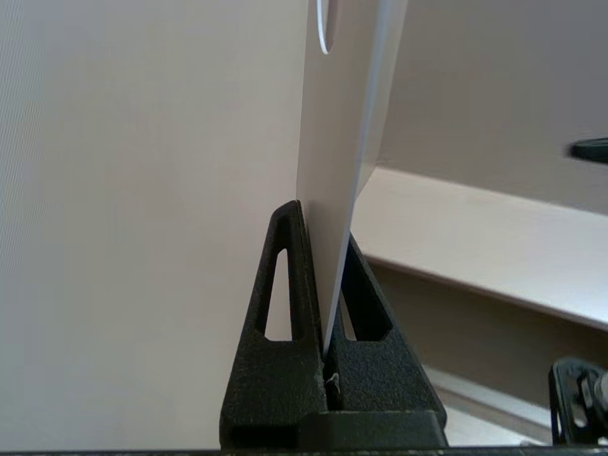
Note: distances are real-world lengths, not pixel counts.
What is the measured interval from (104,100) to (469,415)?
1.031m

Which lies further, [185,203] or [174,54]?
[185,203]

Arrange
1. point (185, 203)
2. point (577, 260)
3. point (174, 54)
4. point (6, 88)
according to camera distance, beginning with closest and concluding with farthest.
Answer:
point (6, 88) < point (174, 54) < point (185, 203) < point (577, 260)

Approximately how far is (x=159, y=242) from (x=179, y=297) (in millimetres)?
82

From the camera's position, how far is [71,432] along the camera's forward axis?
0.991ft

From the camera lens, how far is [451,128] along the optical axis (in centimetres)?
108.2

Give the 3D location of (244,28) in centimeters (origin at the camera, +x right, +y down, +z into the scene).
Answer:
(-5.9, -19.5, 39.9)

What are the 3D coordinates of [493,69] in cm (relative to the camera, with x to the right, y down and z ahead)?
(43.5, -36.5, 99.5)

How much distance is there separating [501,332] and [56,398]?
107.9 centimetres

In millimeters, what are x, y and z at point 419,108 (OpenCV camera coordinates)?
(291, -305, 1085)

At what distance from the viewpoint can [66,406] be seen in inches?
11.43

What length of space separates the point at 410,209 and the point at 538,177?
13.19 inches

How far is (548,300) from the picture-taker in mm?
831

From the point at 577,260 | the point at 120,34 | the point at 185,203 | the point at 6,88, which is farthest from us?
the point at 577,260

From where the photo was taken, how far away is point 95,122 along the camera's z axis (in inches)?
9.86

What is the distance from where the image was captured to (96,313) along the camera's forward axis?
0.299m

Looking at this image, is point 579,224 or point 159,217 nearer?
point 159,217

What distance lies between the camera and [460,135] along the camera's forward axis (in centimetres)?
108.4

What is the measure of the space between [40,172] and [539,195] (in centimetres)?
114.9

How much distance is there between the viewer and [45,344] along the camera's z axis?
25.7cm

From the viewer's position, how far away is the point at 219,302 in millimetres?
506

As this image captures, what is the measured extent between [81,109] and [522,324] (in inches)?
46.44

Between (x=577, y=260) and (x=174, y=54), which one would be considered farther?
(x=577, y=260)
